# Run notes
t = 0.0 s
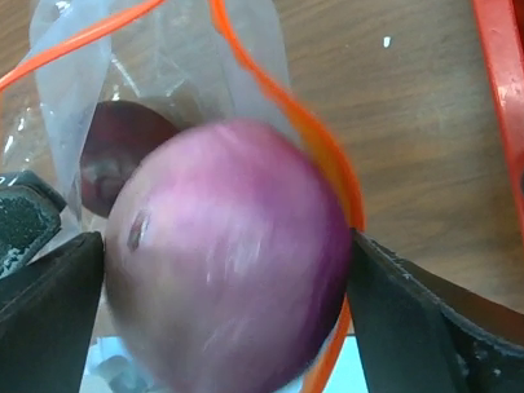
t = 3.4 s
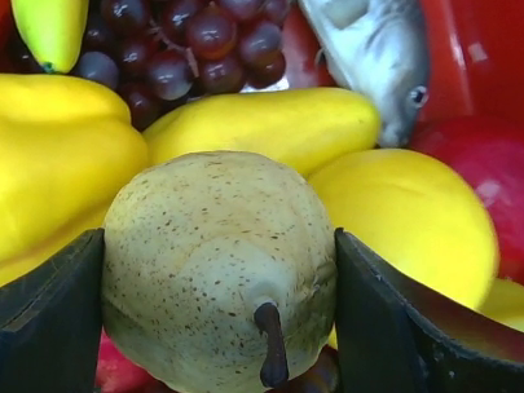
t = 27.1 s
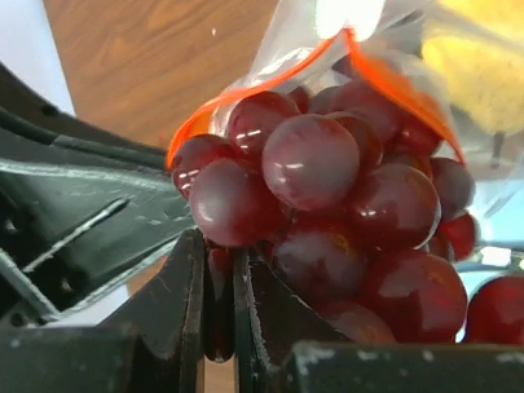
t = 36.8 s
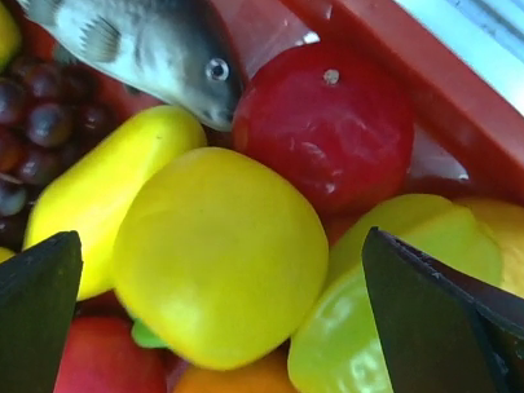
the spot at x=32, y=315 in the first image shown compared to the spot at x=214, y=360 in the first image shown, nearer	The spot at x=32, y=315 in the first image shown.
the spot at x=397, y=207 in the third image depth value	121 millimeters.
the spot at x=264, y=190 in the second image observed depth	130 millimeters.
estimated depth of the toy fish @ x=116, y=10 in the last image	216 millimeters.
